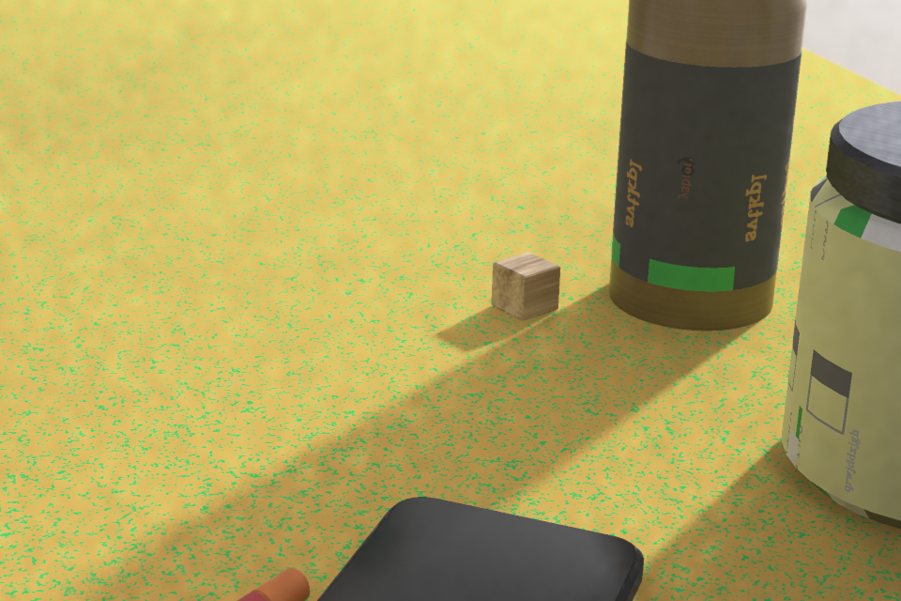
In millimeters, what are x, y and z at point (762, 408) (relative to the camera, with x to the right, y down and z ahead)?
(98, 34, 506)

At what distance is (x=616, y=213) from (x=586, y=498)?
14.7 centimetres

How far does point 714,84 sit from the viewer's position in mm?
524

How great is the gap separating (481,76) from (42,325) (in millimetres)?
363

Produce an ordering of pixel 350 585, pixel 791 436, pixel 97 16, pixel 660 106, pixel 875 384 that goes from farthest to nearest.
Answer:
pixel 97 16 → pixel 660 106 → pixel 791 436 → pixel 875 384 → pixel 350 585

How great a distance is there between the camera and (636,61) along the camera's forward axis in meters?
0.54

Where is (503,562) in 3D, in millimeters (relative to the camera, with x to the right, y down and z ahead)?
(13, 66, 406)

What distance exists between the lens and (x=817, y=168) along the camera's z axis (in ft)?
2.38

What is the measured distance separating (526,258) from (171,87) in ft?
1.03

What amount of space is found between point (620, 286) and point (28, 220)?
24.2cm

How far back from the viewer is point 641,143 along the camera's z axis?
1.787 ft

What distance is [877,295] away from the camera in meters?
0.42

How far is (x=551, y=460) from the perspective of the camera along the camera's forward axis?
472mm

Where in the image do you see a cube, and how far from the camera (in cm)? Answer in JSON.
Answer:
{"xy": [526, 285], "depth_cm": 55.8}

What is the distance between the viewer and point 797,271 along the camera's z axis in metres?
0.61

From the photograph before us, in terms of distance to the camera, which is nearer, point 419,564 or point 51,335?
point 419,564

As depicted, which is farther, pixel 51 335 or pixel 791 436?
pixel 51 335

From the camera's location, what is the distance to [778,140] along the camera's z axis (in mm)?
541
